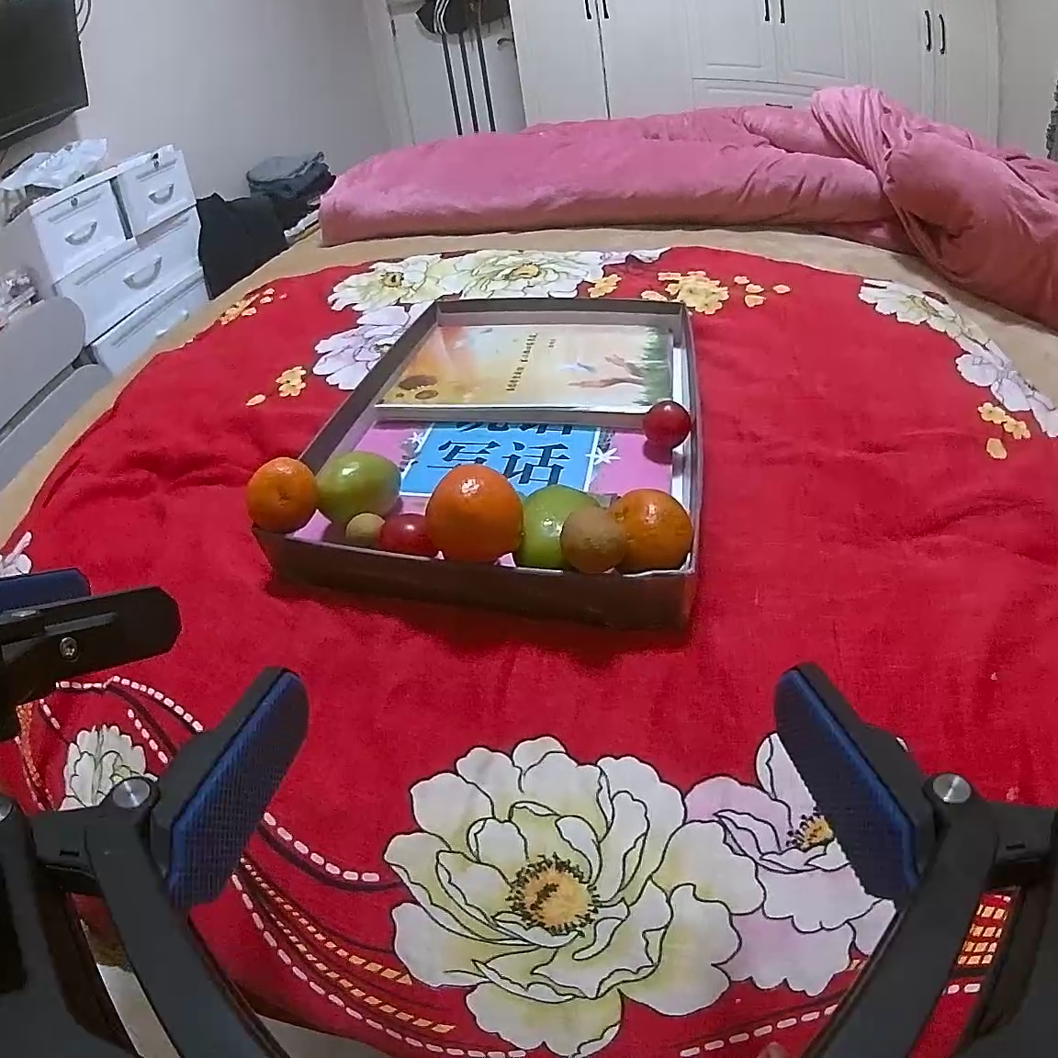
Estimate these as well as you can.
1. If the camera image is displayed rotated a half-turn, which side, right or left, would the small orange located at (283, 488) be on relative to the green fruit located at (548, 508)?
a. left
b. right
b
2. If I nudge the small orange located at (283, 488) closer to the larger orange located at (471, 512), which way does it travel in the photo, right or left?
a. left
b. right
b
